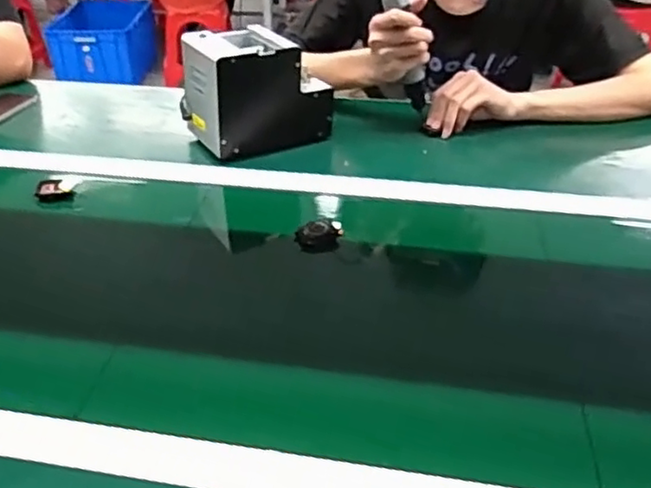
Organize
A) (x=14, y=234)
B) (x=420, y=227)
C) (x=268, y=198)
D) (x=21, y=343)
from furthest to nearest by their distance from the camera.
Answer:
1. (x=14, y=234)
2. (x=420, y=227)
3. (x=268, y=198)
4. (x=21, y=343)

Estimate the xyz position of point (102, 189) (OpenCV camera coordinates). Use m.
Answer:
(-0.295, -0.072, 0.819)

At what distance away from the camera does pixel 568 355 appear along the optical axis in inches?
46.79

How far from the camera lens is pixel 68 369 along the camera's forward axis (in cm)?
79.3

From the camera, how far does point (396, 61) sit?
88.7 centimetres

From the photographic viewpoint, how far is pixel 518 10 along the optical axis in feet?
3.668

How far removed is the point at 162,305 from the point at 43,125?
0.519 metres

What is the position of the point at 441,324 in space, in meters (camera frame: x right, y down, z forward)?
(0.242, 0.170, 1.368)

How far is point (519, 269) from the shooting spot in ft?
4.004

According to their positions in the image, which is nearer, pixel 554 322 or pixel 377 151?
pixel 377 151

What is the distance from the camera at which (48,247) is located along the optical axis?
4.572ft

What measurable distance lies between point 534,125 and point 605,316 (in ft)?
1.184

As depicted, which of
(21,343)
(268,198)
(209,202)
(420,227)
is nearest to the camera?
(21,343)

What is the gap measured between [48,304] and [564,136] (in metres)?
1.125

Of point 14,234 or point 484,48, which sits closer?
point 484,48

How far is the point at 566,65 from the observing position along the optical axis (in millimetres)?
1138

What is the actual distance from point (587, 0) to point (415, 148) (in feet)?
1.297

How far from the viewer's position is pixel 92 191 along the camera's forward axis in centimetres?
81.6

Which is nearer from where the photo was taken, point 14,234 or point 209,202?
point 209,202

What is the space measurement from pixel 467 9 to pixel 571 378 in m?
0.672

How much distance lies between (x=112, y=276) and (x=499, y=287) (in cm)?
86.6

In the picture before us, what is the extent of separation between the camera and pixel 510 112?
986 millimetres

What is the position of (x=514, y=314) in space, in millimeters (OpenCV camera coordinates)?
(358, 136, 1249)
